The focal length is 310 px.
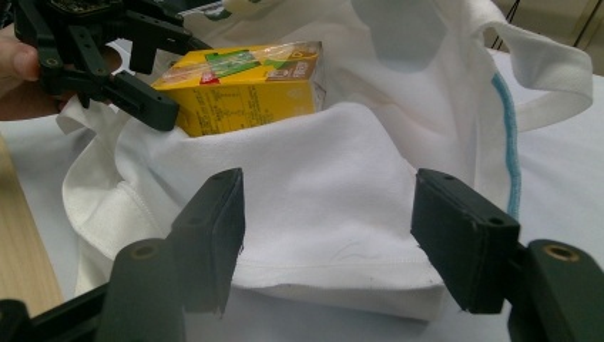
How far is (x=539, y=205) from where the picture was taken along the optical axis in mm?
220

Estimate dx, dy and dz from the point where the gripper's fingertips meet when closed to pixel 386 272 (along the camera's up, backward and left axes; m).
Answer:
(-0.035, -0.014, -0.026)

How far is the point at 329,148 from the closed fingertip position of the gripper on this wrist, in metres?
0.056

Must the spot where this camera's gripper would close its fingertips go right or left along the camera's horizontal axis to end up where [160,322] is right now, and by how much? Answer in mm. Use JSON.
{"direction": "left", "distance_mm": 30}

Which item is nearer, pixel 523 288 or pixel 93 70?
pixel 523 288

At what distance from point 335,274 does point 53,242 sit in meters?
0.226

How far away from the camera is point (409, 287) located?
0.389 feet

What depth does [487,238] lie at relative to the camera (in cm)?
6.7

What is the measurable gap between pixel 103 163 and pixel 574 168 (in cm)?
36.5

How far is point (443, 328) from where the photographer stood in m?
0.168

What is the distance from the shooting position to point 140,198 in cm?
19.4

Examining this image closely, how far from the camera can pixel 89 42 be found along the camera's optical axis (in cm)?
18.8

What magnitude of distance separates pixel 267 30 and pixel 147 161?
0.486ft

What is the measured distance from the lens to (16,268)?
0.730 ft

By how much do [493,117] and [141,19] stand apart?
23.5cm

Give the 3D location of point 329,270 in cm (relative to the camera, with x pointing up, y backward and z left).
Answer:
(-4.1, -12.8, -1.2)

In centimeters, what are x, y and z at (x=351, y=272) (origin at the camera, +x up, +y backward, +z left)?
(-4.2, -12.7, -2.0)

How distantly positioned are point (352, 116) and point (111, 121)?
0.182 m

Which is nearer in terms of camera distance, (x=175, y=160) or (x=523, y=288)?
(x=523, y=288)

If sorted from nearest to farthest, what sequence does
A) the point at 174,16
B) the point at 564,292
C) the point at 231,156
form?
1. the point at 564,292
2. the point at 231,156
3. the point at 174,16

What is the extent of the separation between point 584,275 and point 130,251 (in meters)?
0.087

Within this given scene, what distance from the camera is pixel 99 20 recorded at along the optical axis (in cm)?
21.1

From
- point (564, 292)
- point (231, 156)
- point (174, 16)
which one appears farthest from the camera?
point (174, 16)

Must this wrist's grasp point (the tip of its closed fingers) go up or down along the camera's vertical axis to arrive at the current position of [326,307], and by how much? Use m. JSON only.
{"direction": "down", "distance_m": 0.074}

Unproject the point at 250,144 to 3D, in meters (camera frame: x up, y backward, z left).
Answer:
(0.014, -0.168, 0.028)

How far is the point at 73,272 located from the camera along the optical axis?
212 millimetres
